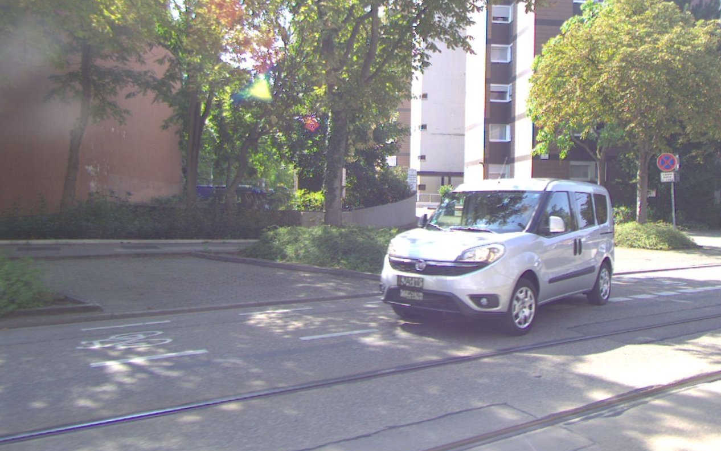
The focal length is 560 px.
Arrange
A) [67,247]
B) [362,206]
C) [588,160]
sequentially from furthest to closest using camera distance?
[588,160], [362,206], [67,247]

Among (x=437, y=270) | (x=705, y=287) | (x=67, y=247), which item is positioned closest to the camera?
(x=437, y=270)

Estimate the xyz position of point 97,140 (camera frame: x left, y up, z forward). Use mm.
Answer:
(12300, 3808, 26225)

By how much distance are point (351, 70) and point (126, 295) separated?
7.34 metres

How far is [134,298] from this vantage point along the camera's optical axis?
26.8 ft

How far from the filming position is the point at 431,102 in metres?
51.6

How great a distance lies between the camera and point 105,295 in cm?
827

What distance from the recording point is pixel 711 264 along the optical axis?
1347cm

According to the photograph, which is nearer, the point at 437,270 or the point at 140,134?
the point at 437,270

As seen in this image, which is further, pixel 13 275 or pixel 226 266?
pixel 226 266

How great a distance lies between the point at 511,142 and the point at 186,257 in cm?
3042

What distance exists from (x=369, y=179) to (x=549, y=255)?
66.7 ft

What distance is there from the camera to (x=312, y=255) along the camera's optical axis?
1189 cm

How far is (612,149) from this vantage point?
1417 inches

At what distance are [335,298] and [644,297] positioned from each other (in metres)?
4.71

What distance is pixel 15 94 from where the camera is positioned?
19117 mm

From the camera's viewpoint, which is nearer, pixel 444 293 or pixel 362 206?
pixel 444 293

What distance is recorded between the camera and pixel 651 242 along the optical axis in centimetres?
1816

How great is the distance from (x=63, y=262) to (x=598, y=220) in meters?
9.81

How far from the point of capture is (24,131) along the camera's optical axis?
65.4ft

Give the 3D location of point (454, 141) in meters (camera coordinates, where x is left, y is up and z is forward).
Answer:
(-8.75, 7.55, 51.97)

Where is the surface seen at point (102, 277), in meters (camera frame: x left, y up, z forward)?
(4.39, -0.86, 9.68)

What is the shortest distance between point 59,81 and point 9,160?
3.12 m
